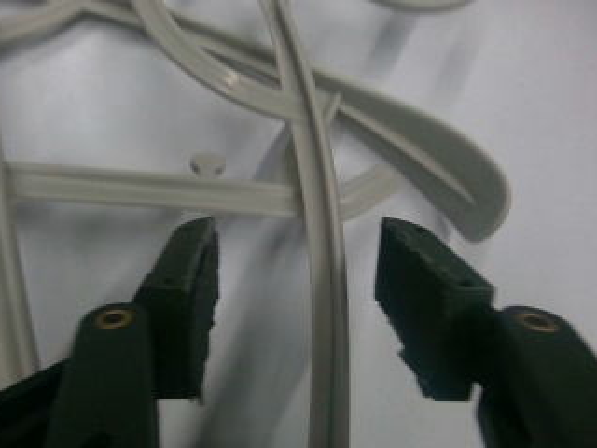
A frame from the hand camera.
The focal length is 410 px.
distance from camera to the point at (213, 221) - 0.12 m
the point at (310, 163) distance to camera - 0.12 m
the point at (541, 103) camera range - 0.19 m
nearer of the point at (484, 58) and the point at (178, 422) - the point at (178, 422)
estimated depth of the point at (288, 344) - 0.12 m
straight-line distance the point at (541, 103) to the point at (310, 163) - 0.13 m
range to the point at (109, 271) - 0.12 m
